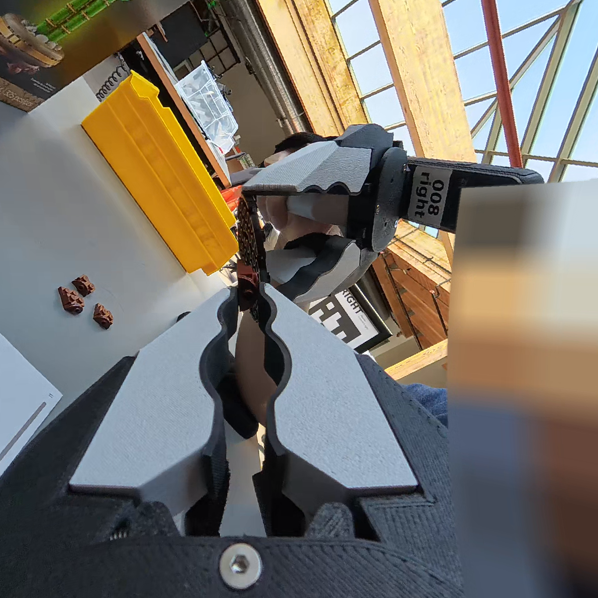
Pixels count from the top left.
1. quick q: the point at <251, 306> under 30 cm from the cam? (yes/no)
Yes
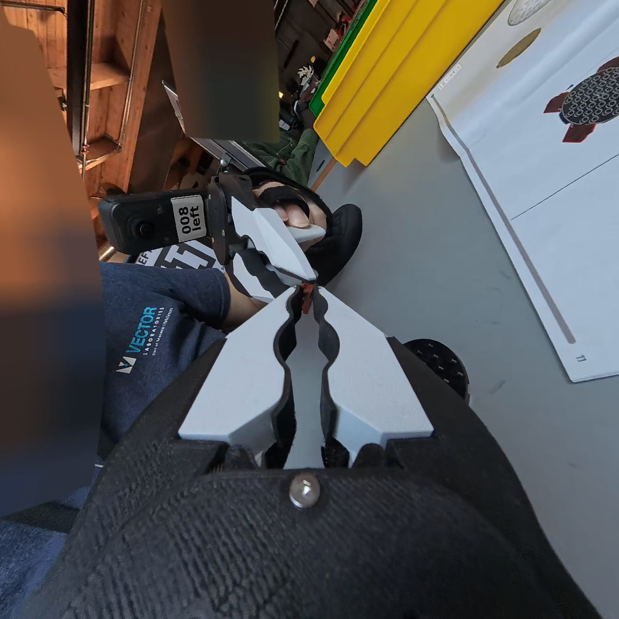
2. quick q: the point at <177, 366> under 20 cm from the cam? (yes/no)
No
